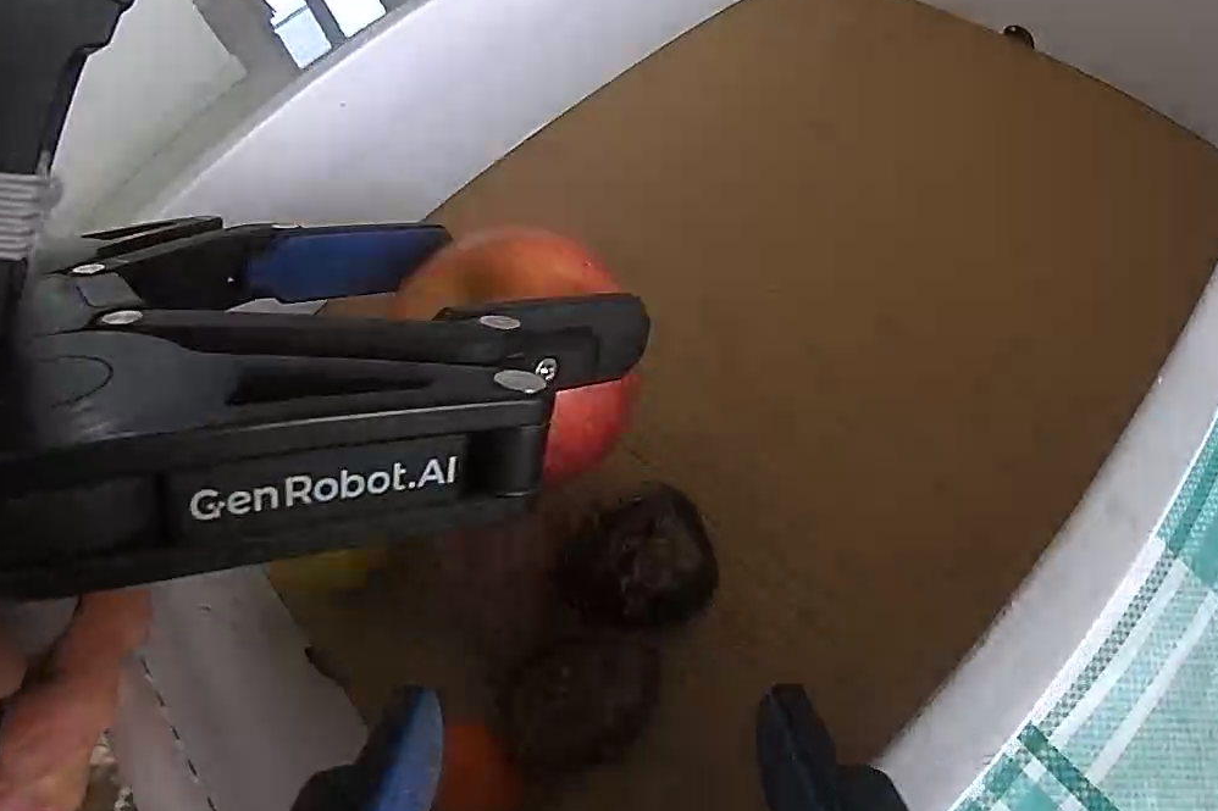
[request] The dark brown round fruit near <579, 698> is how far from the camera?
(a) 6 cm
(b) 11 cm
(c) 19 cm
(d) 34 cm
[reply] (c) 19 cm
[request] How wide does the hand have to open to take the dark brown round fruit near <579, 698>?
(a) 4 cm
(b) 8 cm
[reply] (a) 4 cm
